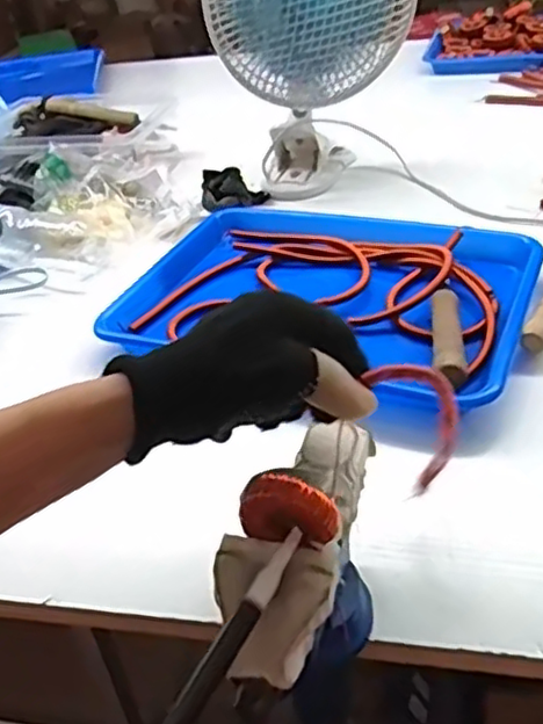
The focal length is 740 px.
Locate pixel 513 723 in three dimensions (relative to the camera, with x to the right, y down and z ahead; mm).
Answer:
(252, 376, 814)

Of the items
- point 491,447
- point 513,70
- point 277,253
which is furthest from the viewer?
point 513,70

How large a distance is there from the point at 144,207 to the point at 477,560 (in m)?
0.541

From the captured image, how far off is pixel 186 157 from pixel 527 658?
2.616 ft

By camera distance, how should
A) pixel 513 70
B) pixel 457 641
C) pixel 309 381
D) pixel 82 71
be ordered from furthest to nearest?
pixel 82 71 > pixel 513 70 > pixel 457 641 > pixel 309 381

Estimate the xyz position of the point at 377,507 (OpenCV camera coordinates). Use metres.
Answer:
(0.064, 0.088, 0.462)

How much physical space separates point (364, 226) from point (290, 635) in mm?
499

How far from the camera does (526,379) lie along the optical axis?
544 mm

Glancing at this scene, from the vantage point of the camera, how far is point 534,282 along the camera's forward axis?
615 millimetres

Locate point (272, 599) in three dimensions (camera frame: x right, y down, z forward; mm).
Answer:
(0, 97, 314)

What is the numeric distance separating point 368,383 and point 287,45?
18.71 inches

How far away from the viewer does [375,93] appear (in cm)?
109.5

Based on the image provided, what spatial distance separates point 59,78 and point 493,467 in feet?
4.268

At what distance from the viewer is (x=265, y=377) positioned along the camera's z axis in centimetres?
34.1

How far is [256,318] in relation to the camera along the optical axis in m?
0.346

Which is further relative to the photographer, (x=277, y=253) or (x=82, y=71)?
(x=82, y=71)

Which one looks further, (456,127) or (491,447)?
(456,127)

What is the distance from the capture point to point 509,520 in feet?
1.491

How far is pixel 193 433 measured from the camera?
0.353 meters

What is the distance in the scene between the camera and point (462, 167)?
875mm

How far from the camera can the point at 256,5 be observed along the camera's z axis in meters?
0.712

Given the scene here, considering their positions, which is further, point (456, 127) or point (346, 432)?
point (456, 127)

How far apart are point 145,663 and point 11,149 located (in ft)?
2.296
